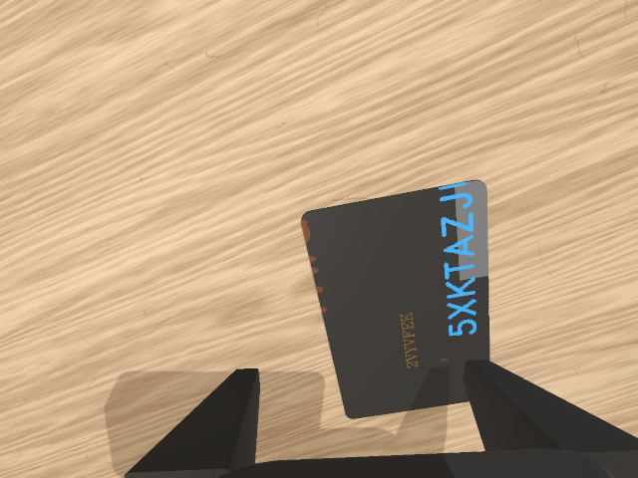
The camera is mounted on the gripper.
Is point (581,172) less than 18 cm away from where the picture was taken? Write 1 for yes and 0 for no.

1

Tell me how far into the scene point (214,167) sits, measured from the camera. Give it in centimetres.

About 11.3 cm.

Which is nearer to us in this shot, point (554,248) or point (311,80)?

Point (311,80).

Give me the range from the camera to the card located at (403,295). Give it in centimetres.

About 13.1 cm.

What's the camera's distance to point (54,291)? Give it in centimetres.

About 12.9 cm.

